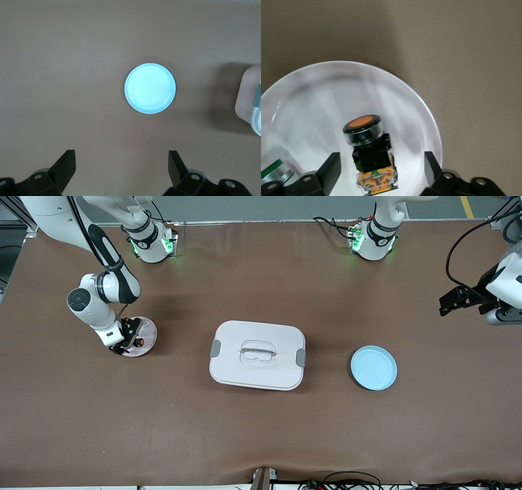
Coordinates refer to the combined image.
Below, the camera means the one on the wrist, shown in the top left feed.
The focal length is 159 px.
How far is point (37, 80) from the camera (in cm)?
62.2
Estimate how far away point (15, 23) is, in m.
0.59
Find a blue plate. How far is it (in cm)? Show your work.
Position in the image: (149, 88)
Opposite edges: (124, 88), (175, 88)
Size in pixels = 175 - 124 = 51 px
Physical size: about 18.7 cm
Distance = focal length * physical size / size in pixels = 159 * 18.7 / 51 = 58.3 cm
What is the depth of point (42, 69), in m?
0.61
